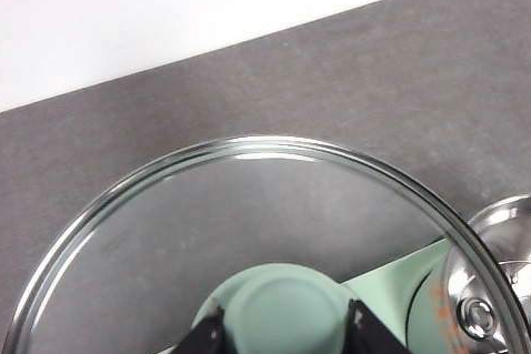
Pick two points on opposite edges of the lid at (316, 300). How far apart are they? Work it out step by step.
Real span ≈ 15.1 cm
Edges: (21, 300), (517, 300)
Span in pixels = 517 − 21 = 496 px
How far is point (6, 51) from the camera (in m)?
0.451
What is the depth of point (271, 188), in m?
0.473
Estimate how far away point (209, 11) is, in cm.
51.6
